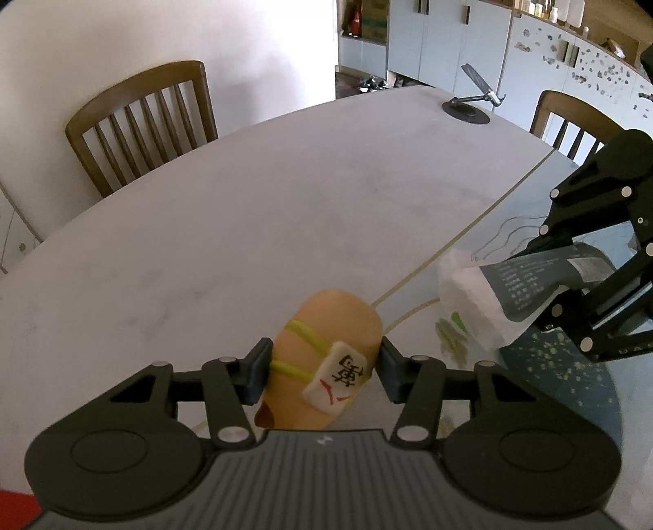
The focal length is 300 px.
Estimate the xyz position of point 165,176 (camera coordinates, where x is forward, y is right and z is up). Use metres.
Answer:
(0.314, -0.185, 0.111)

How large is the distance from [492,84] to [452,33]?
44.7cm

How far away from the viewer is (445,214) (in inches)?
10.31

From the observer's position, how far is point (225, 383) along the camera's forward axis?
0.084m

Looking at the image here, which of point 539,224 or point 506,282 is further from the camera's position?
point 539,224

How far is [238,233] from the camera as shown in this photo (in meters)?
0.253

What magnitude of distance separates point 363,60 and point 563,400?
9.350 feet

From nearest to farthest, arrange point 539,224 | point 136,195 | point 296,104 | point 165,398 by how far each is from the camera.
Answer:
point 165,398, point 539,224, point 136,195, point 296,104

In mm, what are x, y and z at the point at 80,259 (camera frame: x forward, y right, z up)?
(245, -254, 12)

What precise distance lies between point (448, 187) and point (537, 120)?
649 mm

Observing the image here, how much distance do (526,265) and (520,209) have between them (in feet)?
0.605

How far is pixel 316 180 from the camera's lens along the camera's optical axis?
0.292m

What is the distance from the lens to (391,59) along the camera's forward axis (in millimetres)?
2008

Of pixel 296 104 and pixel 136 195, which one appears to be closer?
pixel 136 195

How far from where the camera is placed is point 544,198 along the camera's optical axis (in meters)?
0.280

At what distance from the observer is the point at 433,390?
0.079m

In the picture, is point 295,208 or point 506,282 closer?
point 506,282

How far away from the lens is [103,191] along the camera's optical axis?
0.741 meters

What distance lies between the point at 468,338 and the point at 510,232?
128mm

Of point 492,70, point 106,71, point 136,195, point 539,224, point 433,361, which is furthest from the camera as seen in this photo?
point 492,70

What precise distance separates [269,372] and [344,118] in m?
0.354

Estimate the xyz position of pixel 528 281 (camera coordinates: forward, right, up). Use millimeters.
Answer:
(122, 98, -5)

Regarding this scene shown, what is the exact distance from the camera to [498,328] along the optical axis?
0.391 ft
